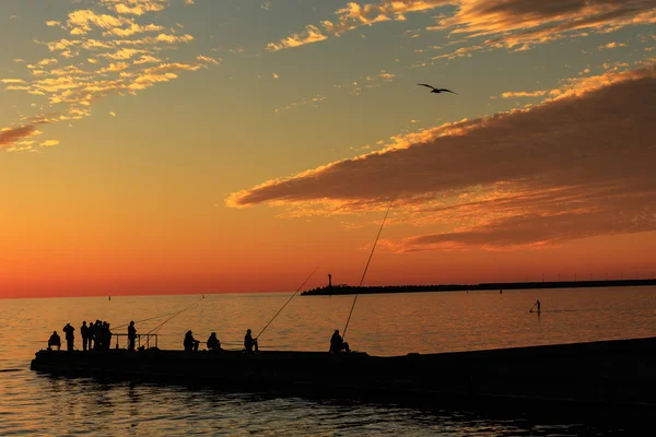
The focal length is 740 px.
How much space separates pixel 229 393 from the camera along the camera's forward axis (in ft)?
103

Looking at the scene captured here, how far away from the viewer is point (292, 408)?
2717cm

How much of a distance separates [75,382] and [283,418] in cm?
1720

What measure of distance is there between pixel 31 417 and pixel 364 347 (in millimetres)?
33880

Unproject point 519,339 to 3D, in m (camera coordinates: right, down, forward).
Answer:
(17.07, 10.75, 65.50)

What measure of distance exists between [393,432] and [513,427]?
3554 mm

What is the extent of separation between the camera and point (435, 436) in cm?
2147

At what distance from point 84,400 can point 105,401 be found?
1.22m

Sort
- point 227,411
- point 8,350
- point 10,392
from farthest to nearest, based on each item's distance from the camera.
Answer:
point 8,350 → point 10,392 → point 227,411

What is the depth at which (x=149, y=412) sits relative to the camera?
91.6ft

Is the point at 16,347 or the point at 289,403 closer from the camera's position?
the point at 289,403

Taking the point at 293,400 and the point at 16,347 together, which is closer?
the point at 293,400

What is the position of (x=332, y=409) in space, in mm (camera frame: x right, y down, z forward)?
(177, 6870, 26516)

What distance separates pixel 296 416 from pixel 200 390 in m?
8.79

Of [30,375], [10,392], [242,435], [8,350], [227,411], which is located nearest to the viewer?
[242,435]

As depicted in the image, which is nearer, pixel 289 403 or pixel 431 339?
pixel 289 403

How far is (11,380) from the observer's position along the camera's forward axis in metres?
40.5

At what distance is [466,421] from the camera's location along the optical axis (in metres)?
23.1

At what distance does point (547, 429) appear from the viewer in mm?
21219

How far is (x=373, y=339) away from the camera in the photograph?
68500mm

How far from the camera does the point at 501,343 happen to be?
60.8 m

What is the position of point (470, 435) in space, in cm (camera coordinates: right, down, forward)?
(412, 627, 2128)

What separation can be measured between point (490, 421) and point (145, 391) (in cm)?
1714
